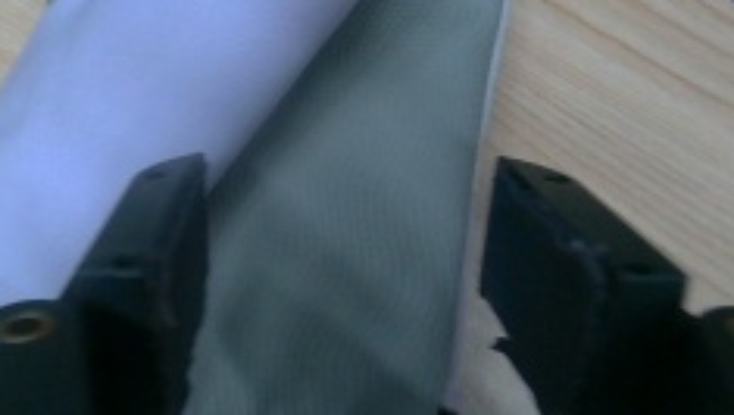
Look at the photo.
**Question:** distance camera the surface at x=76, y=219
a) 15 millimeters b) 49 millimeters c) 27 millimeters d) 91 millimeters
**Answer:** d

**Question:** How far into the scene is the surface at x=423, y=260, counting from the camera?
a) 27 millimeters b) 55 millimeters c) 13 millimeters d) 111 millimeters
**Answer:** d

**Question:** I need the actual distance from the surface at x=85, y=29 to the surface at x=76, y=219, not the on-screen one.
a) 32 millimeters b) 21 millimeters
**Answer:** a

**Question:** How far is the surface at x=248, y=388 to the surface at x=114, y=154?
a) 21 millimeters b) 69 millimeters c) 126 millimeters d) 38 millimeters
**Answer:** d

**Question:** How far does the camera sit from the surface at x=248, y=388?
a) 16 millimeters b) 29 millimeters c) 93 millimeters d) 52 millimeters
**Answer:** c

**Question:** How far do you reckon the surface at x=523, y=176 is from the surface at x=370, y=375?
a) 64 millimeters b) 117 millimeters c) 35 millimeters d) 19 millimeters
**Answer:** c

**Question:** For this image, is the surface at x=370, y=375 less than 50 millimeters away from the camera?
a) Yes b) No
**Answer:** b

